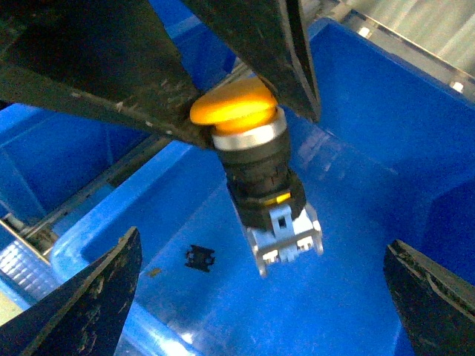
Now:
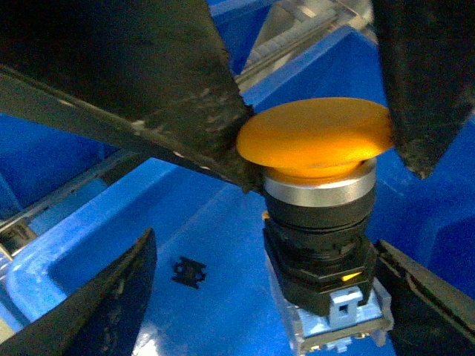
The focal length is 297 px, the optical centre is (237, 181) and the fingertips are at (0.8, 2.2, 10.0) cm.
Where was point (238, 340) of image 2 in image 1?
[250, 310]
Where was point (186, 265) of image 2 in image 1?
[197, 252]
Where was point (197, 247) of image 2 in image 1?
[205, 235]
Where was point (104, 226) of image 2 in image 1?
[122, 216]
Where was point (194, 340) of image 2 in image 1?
[208, 315]
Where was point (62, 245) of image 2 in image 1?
[90, 232]
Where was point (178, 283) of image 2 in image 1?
[191, 268]
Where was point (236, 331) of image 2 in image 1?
[247, 304]
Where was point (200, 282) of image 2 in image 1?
[210, 266]
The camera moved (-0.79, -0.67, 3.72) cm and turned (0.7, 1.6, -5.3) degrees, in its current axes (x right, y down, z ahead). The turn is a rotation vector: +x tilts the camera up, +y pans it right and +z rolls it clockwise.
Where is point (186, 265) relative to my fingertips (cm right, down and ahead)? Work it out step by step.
Match in image 1: (197, 252)
Lens distortion: small, but the point shifts too little to triangulate reliably
Depth: about 32.8 cm
Right of the camera = (x - centre x) * depth / focal length = (186 - 237) * 32.8 / 297 = -5.6 cm
Down from the camera = (y - centre y) * depth / focal length = (265 - 181) * 32.8 / 297 = 9.3 cm
Offset = (right, down, depth) - fingertips = (-5.6, 9.3, 32.8) - (0.8, 2.2, 10.0) = (-6.4, 7.1, 22.8) cm
Between the fingers? no
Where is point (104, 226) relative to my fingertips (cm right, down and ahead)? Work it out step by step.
Match in image 1: (122, 216)
Lens distortion: small
Corrected for the turn = (122, 216) rotated by (-0.7, -1.6, 5.3) degrees = (109, 209)
Parallax in y = 209 - 226 = -17 px
Pixels from centre = 209 - 181 = 28 px
Depth = (focal length * move down - pixels from centre * move ahead) / parallax = (297 * (-0.67) - 28 * 3.72) / (-17) = (-198.99 - 104.16) / (-17) = -303.15 / (-17) = 17.8 cm
Right of the camera = (x - centre x) * depth / focal length = (104 - 237) * 17.8 / 297 = -8.0 cm
Down from the camera = (y - centre y) * depth / focal length = (226 - 181) * 17.8 / 297 = 2.7 cm
Offset = (right, down, depth) - fingertips = (-8.0, 2.7, 17.8) - (0.8, 2.2, 10.0) = (-8.8, 0.5, 7.8) cm
Between the fingers? no
